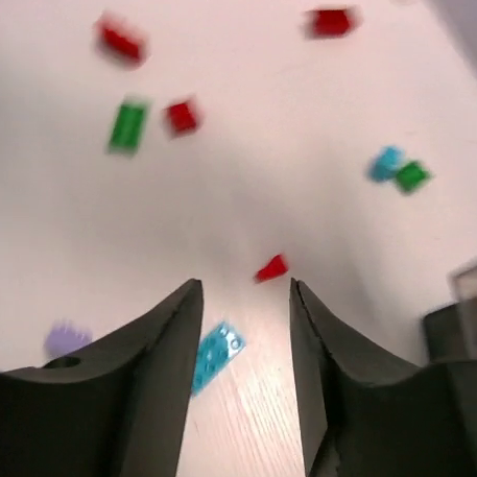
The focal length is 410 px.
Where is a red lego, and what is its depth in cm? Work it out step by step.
Position in the image: (331, 23)
Endpoints: (311, 22), (355, 22)
Size in the image = 355 - 311 = 44 px
True size ≈ 6.4 cm
Distance = focal length × true size / size in the image = 410 × 6.4 / 44 = 59.6 cm
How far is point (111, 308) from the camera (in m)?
0.388
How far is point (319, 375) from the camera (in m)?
0.075
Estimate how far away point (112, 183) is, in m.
0.436
